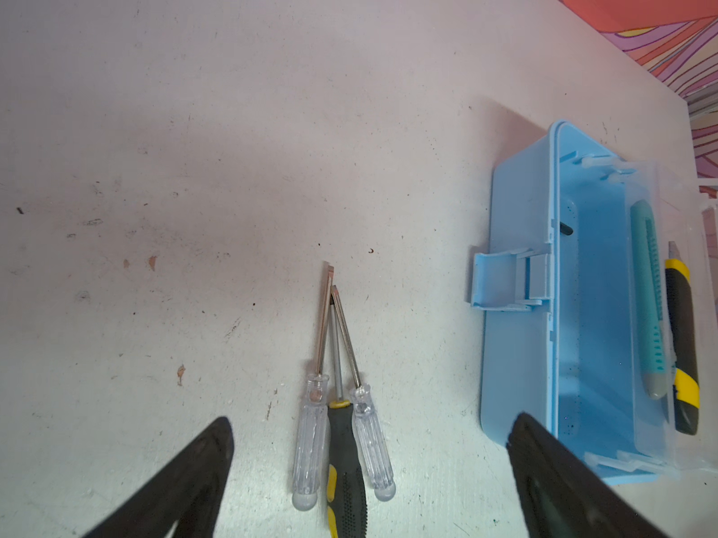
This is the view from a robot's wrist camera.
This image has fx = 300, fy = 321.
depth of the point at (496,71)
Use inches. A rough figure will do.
13
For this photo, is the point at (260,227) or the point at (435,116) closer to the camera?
point at (260,227)
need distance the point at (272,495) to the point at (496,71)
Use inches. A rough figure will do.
17
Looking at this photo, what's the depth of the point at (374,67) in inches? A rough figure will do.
10
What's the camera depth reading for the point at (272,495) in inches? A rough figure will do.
8
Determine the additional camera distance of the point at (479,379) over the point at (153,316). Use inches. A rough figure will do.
4
